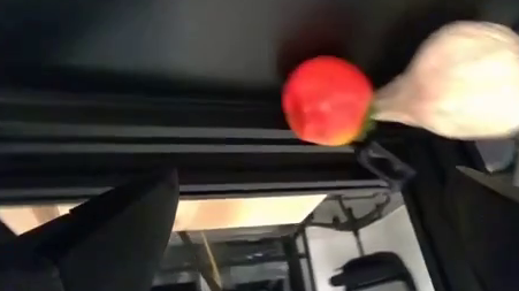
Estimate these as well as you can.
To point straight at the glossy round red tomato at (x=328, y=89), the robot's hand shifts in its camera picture up.
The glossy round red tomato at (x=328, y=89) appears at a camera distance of 5.3 inches.
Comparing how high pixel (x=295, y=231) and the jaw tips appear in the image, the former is lower.
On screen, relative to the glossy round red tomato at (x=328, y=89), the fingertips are lower.
